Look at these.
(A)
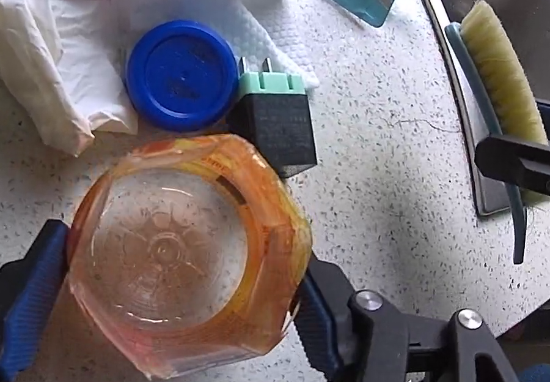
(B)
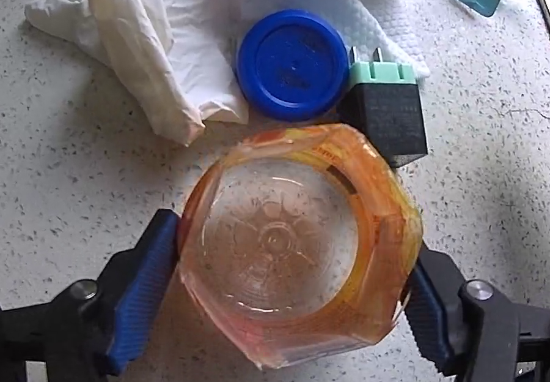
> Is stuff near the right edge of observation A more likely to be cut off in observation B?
yes
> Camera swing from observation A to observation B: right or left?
left
